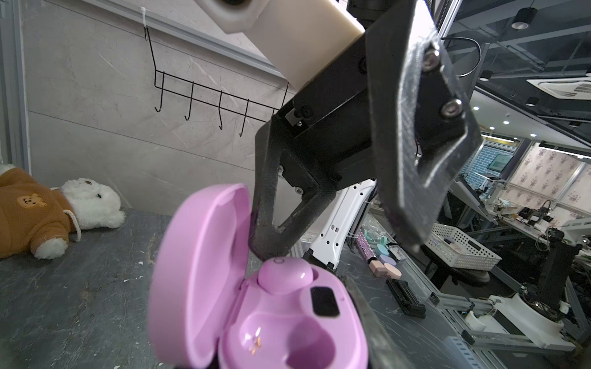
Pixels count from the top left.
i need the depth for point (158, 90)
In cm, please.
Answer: 56 cm
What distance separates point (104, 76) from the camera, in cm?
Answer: 53 cm
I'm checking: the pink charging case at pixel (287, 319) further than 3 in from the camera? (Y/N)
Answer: N
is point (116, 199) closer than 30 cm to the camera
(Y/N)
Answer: N
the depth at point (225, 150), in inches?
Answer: 25 in
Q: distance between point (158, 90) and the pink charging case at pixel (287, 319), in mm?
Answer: 671 mm
